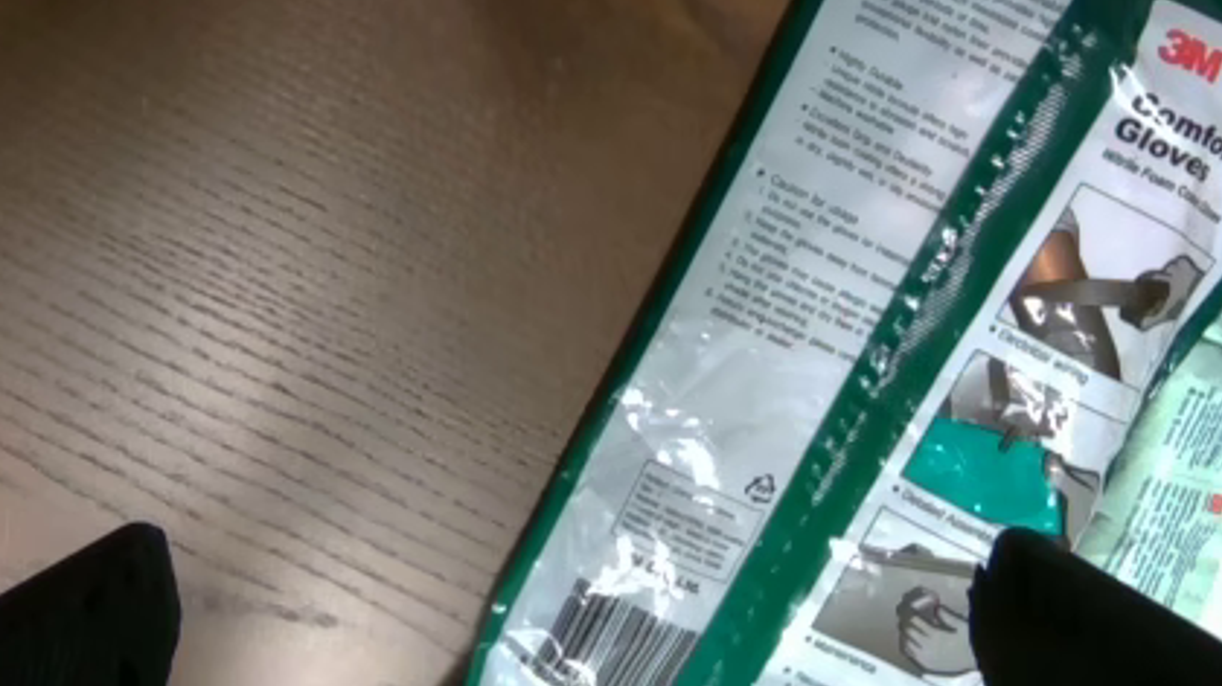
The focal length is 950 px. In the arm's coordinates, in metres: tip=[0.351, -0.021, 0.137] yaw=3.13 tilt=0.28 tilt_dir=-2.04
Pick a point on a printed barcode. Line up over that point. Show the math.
Printed barcode: pixel (615, 652)
Where the gripper would land: (492, 262)
Error right in the picture ≈ 0.031 m
Error up in the picture ≈ -0.105 m
Picture right, in the arm's axes = (cos(yaw), sin(yaw)) = (cos(3.13), sin(3.13)) = (-1.000, 0.012)
Picture up, in the arm's axes = (-sin(yaw), cos(yaw)) = (-0.012, -1.000)
Move = error right × picture right + error up × picture up = 0.031 × (-1.000, 0.012) + (-0.105) × (-0.012, -1.000) = (-0.030, 0.105) m
Goal = tip + move = (0.351, -0.021) + (-0.030, 0.105) = (0.321, 0.084) m
Distance to move = √((-0.030)² + 0.105²) = 0.109 m
Lined up before the move (within 0.02 m)? 0.109 ≥ 0.02, so no
